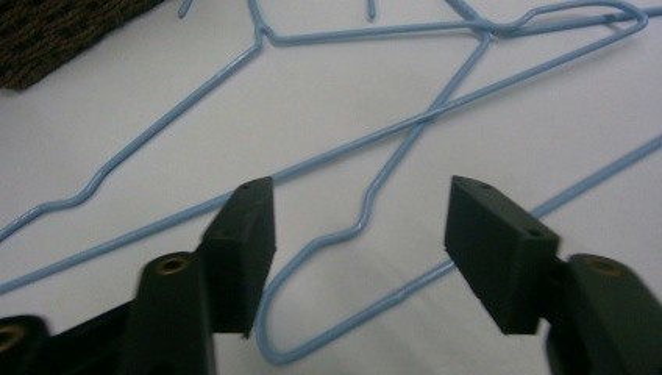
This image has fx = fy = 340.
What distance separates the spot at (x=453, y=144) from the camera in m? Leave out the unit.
0.183
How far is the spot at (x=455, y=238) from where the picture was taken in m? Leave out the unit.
0.094
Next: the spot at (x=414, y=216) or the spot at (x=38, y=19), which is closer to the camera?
spot at (x=414, y=216)
